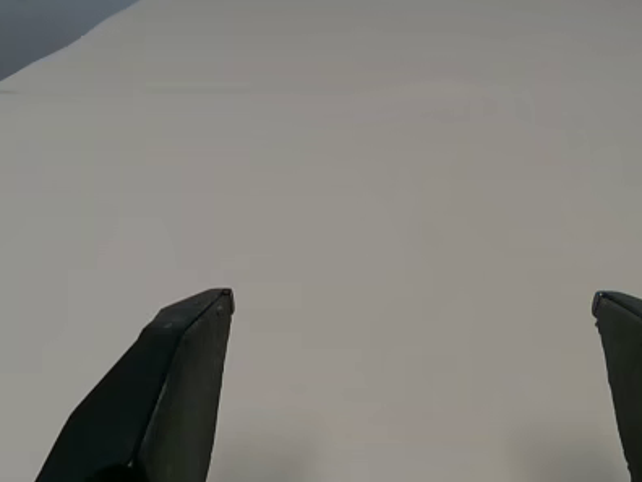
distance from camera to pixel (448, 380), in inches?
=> 6.9in.
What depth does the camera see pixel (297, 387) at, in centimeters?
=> 17.8cm.
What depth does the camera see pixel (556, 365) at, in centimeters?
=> 17.6cm.
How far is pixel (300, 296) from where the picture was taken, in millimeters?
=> 211mm.
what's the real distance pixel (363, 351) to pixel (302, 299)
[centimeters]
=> 3.2cm.
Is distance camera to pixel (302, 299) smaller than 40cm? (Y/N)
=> Y.
